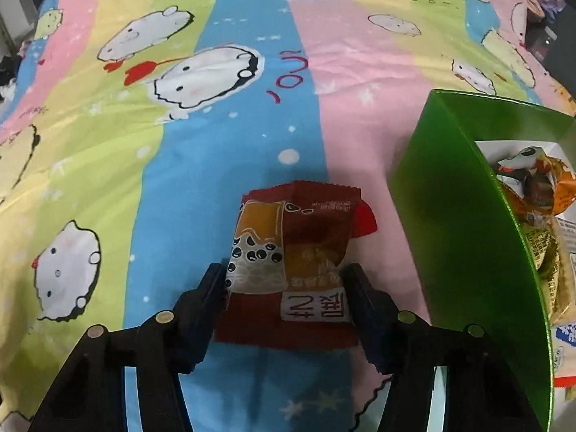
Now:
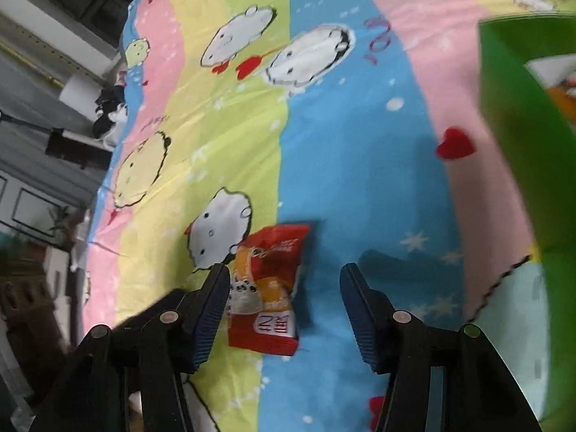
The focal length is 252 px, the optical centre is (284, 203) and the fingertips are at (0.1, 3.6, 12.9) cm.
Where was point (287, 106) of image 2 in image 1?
[162, 131]
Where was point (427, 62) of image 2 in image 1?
[338, 113]
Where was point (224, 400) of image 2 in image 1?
out of view
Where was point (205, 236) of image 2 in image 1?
[52, 276]
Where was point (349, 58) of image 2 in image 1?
[249, 88]
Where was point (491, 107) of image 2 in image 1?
[406, 177]
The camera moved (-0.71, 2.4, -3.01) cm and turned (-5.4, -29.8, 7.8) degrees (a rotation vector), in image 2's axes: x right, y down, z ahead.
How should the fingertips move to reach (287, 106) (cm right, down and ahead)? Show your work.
Same point in image 1: (162, 131)
Lens distortion: too large to triangulate
Estimated depth ≈ 21.7 cm
Right of the camera ≈ 0.2 cm
Down from the camera ≈ -8.8 cm
Offset = (right, down, depth) − fingertips = (0.2, -8.8, 21.7) − (0.1, 3.6, 12.9) = (0.1, -12.4, 8.8) cm
If I closed now, would that point be between the fingertips? no
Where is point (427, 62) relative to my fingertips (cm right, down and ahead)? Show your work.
Same point in image 1: (338, 113)
Lens distortion: too large to triangulate
Estimated depth ≈ 15.4 cm
Right of the camera ≈ 11.3 cm
Down from the camera ≈ -11.3 cm
Offset = (right, down, depth) − fingertips = (11.3, -11.3, 15.4) − (0.1, 3.6, 12.9) = (11.2, -14.9, 2.5) cm
If I closed now, would that point be between the fingertips? no
